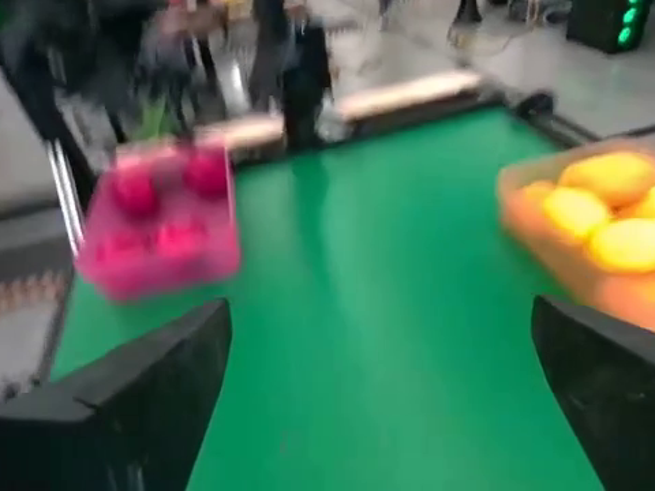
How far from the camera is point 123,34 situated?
0.44 meters

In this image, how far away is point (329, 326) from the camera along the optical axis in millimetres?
470

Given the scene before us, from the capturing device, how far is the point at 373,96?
3.002 feet

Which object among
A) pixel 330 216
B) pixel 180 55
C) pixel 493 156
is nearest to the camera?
pixel 180 55

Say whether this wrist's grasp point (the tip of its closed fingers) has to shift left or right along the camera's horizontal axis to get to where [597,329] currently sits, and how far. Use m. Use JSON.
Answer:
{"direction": "right", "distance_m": 0.040}

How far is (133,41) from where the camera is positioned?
0.45 m

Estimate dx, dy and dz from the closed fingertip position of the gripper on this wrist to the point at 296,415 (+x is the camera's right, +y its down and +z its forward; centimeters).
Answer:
(-3.9, 13.2, 28.6)

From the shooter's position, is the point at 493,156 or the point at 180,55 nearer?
the point at 180,55

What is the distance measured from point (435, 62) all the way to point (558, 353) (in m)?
3.65

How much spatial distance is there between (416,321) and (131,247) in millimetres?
344

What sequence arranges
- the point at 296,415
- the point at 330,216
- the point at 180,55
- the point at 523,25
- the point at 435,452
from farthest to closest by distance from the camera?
the point at 523,25 > the point at 330,216 > the point at 180,55 > the point at 296,415 > the point at 435,452

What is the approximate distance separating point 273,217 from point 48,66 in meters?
0.32

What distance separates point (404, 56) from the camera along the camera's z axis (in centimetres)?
352.4

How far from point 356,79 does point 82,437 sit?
3.45m

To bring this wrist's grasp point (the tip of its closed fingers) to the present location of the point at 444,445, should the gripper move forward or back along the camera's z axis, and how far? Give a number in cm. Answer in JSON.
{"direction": "forward", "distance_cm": 24.8}

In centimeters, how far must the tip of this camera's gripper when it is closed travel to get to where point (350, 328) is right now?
36.2

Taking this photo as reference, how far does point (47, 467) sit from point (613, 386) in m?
0.09

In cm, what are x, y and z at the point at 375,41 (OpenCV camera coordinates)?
(42.7, -179.1, 389.1)

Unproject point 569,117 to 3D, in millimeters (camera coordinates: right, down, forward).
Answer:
(1420, -748, 2578)

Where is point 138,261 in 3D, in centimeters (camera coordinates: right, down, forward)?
(-21.8, 1.8, 51.7)

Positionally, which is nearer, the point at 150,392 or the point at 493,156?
the point at 150,392

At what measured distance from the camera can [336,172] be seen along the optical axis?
71.3 cm

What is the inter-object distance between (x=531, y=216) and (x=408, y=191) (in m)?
0.20

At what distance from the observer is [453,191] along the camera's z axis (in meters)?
0.63

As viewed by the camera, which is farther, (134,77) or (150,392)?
(134,77)

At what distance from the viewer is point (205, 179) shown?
667mm

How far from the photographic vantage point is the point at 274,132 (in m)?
0.81
